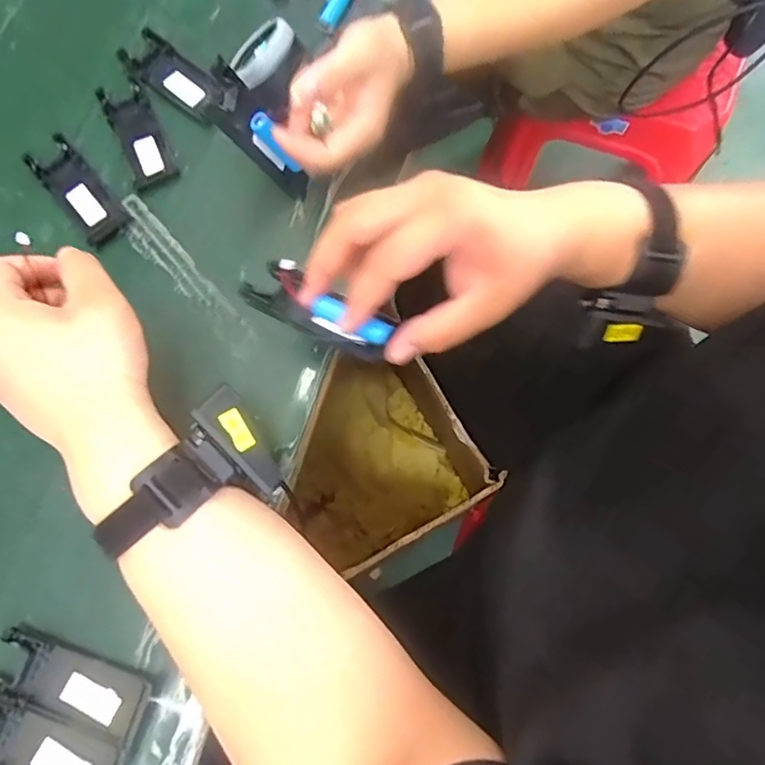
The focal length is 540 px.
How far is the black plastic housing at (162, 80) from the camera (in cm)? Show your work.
Opposite edges: (118, 50), (211, 122)
True span ≈ 9.8 cm
Apparent span = √((211 - 118)² + (122 - 50)²) = 118 px
Distance = focal length · true span / apparent span = 540 · 9.8 / 118 = 44.8 cm
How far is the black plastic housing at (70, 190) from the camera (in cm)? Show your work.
Opposite edges: (25, 153), (100, 247)
True span ≈ 9.5 cm
Apparent span = √((100 - 25)² + (247 - 153)²) = 120 px
Distance = focal length · true span / apparent span = 540 · 9.5 / 120 = 42.8 cm
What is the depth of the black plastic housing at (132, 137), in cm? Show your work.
Opposite edges: (102, 88), (146, 189)
True span ≈ 9.0 cm
Apparent span = √((146 - 102)² + (189 - 88)²) = 110 px
Distance = focal length · true span / apparent span = 540 · 9.0 / 110 = 44.2 cm
